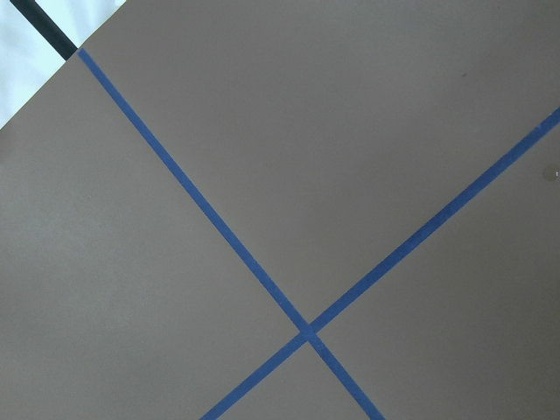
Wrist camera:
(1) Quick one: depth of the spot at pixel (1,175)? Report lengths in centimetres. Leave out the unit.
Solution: 46.2
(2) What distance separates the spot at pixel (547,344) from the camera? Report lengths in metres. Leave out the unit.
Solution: 0.328
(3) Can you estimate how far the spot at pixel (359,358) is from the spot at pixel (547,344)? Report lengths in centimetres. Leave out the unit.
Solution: 15.1
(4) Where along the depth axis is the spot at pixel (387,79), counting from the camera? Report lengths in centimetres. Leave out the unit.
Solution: 37.8
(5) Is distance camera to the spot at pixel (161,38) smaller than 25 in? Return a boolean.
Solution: true
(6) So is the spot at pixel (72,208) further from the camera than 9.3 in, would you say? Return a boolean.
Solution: true
